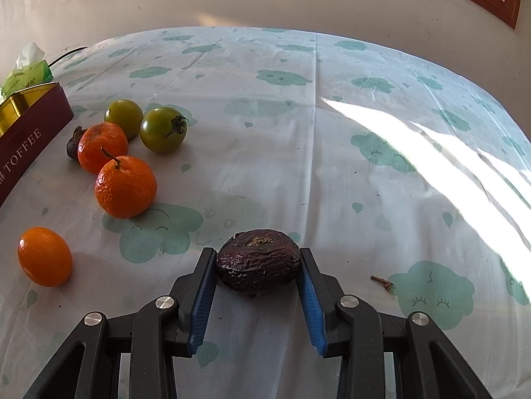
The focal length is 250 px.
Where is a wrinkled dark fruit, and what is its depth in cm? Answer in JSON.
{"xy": [256, 261], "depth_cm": 10.1}
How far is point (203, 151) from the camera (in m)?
0.184
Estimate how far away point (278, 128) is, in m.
0.202
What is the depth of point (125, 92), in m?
0.260
